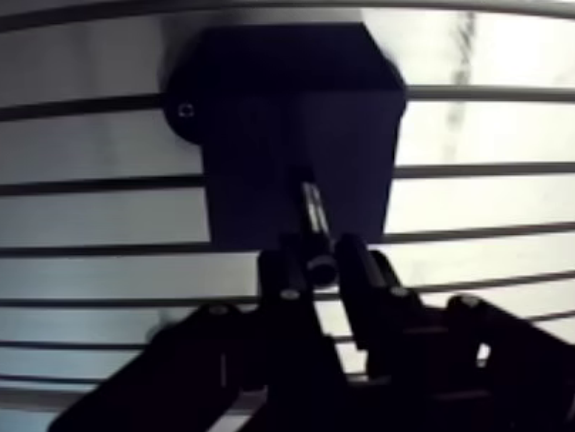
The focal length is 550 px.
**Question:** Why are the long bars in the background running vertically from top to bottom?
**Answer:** They actually run roughly horizontally, from side to side across the photo.

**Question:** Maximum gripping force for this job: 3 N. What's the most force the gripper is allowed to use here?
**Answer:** The gripper may use at most 3 N of force.

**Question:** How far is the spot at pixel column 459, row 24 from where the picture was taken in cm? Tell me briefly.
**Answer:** 24.6 cm.

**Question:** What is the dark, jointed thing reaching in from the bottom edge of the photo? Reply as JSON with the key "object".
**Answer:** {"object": "robot gripper"}

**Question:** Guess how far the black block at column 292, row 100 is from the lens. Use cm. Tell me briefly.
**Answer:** Looks like 18.7 cm.

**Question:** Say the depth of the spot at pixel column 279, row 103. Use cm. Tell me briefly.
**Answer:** Roughly 18.7 cm.

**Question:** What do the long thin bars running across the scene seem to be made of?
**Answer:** Probably metal

